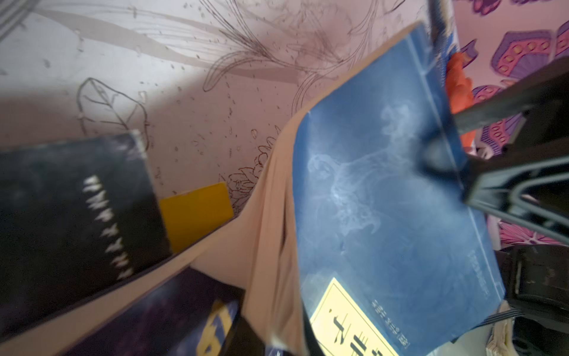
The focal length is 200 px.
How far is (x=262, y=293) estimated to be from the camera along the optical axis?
6.9cm

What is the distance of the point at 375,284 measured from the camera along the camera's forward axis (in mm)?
117

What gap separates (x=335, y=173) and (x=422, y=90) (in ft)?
0.145

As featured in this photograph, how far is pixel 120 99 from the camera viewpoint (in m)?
0.106

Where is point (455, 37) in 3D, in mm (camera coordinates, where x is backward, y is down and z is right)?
(-363, -233, 334)

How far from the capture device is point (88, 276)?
0.213 feet

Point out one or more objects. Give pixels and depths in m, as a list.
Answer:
- yellow label (350, 323): 0.118 m

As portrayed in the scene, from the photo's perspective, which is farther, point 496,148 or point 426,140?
point 496,148

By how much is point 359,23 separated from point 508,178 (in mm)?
213

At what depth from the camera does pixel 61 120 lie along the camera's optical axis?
9.4 centimetres

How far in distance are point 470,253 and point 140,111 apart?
0.203 m

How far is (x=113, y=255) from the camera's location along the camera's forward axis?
6.8 centimetres

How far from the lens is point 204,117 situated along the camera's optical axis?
129 mm

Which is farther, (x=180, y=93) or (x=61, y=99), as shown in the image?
(x=180, y=93)

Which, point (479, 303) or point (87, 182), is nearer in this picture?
point (87, 182)

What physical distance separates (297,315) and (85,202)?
0.076 meters

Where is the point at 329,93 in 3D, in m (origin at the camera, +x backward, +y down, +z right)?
(-0.079, -0.030, 0.022)

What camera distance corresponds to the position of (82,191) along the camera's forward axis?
0.062m
